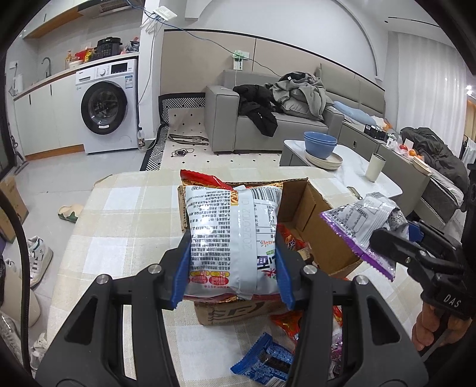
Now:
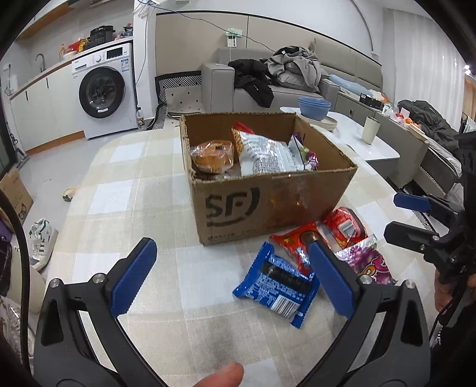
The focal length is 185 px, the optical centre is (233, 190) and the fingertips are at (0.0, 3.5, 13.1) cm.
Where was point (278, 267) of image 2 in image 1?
[275, 358]
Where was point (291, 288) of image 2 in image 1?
[284, 372]
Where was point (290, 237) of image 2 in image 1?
[289, 321]
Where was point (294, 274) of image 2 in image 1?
[289, 363]
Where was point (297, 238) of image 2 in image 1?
[296, 323]
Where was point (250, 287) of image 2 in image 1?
[247, 370]
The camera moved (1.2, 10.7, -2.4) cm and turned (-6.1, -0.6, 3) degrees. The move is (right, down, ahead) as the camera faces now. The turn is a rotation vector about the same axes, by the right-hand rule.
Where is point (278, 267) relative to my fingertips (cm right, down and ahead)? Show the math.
In image 1: (275, 358)
Lens distortion: too large to triangulate
Depth ≈ 23.1 cm
Right of the camera ≈ 6.2 cm
Down from the camera ≈ 10.6 cm
From the fingertips = (right, down, depth) − fingertips = (6.2, 10.6, 23.1) − (0.0, 3.5, 13.1) = (6.2, 7.1, 10.0) cm
Between the fingers? no
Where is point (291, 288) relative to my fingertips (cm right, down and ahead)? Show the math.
In image 1: (284, 372)
Lens distortion: too large to triangulate
Depth ≈ 21.4 cm
Right of the camera ≈ 7.8 cm
Down from the camera ≈ 13.1 cm
From the fingertips = (right, down, depth) − fingertips = (7.8, 13.1, 21.4) − (0.0, 3.5, 13.1) = (7.8, 9.6, 8.3) cm
Between the fingers? no
